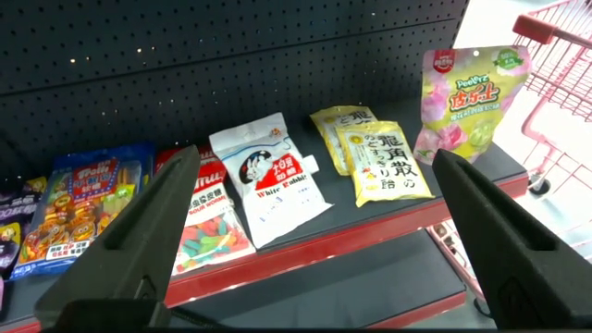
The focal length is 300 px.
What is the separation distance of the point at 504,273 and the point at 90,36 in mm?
563

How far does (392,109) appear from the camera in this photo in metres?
0.686

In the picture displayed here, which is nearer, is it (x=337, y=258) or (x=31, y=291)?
(x=31, y=291)

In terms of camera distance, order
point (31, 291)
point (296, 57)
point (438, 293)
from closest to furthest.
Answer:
point (31, 291), point (296, 57), point (438, 293)

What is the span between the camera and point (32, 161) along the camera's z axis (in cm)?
54.6

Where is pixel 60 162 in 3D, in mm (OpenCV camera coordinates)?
(-421, -19, 544)

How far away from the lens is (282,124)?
573mm

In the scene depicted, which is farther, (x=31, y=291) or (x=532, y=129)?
(x=532, y=129)

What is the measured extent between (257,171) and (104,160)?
11.27 inches

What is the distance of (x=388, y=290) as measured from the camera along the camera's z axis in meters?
0.810

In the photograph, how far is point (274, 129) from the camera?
22.34 inches

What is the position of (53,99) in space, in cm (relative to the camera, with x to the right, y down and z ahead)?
(-39.1, -11.9, 48.9)

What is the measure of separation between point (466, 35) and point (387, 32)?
0.770ft

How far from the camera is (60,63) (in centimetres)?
45.9

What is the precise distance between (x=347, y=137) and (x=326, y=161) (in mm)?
62

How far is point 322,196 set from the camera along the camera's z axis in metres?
0.518

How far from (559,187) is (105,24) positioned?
1.467 meters

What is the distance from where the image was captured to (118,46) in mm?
468

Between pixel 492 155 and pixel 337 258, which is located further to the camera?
pixel 337 258

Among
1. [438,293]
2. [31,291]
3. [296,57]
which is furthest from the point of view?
[438,293]

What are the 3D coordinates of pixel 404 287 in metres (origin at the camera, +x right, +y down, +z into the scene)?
(0.298, 0.309, 0.815)

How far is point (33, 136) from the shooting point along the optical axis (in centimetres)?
51.8

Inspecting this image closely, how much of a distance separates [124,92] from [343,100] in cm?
43.0
